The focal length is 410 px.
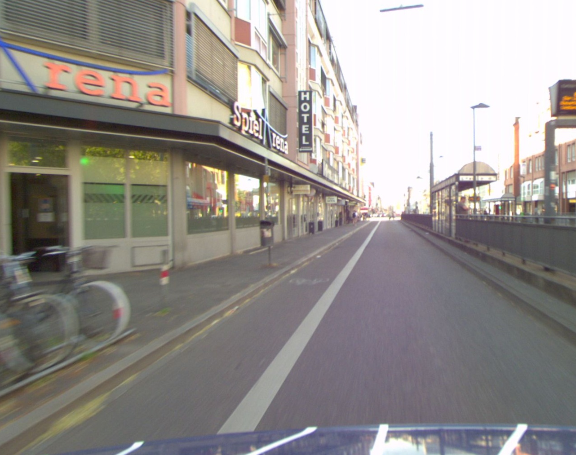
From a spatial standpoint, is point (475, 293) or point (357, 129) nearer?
point (475, 293)

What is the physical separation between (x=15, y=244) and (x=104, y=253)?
2.45m

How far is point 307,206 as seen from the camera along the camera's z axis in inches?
1057

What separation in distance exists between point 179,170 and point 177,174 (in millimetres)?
125

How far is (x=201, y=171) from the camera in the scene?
1458 cm

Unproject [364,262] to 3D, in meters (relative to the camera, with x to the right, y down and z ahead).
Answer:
(2.60, 1.16, 13.40)

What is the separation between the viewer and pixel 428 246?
17522mm

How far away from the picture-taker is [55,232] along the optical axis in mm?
10647

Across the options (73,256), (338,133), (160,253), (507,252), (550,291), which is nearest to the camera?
(550,291)

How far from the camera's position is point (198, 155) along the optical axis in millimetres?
11021

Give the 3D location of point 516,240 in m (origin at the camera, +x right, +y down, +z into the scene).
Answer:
(4.67, 0.28, 7.55)

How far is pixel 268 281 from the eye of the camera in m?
9.69

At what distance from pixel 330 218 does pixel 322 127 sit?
317 inches

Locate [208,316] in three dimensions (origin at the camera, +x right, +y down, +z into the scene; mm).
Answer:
(-1133, 1383, 6865)

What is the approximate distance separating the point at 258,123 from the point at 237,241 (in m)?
4.14

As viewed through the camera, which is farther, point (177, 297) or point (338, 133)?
point (338, 133)

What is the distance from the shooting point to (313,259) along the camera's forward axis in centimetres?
1434

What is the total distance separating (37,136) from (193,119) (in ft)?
11.9

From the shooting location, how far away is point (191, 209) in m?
11.7

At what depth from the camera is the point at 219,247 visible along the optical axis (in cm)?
1331

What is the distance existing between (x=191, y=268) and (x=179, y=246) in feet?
2.94

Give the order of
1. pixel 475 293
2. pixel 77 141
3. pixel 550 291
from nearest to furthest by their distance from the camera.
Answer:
pixel 550 291, pixel 475 293, pixel 77 141

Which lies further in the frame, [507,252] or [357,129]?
[357,129]
